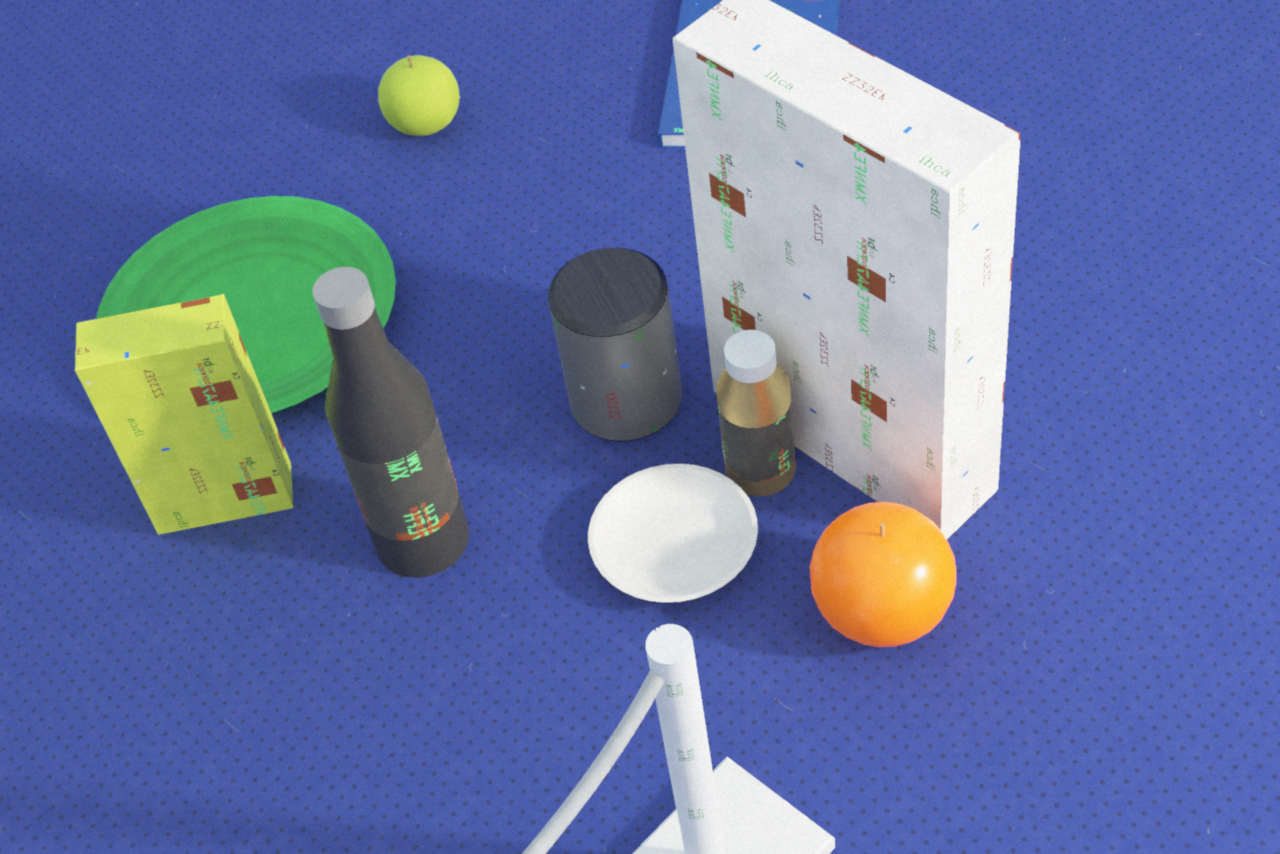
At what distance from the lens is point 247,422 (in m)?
1.176

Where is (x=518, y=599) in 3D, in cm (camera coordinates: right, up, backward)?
(-7.4, -10.5, -118.3)

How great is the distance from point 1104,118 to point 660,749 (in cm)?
59.1

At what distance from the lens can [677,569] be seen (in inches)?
46.45

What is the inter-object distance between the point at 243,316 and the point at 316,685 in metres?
0.313

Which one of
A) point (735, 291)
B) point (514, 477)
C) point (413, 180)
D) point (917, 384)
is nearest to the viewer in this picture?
point (917, 384)

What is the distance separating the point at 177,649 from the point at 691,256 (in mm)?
439

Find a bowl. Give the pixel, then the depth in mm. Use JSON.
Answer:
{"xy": [672, 533], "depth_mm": 1197}

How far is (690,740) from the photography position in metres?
0.915

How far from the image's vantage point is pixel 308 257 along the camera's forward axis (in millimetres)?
1380

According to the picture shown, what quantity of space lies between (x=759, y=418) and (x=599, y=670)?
0.176m

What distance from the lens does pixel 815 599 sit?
1119mm

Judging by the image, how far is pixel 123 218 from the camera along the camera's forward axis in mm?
1435

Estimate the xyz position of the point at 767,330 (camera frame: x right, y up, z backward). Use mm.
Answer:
(77, 58, -1166)

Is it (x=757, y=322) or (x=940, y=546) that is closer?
(x=940, y=546)

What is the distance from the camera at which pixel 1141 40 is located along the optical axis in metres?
1.441

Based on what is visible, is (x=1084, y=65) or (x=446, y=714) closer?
(x=446, y=714)

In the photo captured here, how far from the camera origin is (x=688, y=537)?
1.194 metres
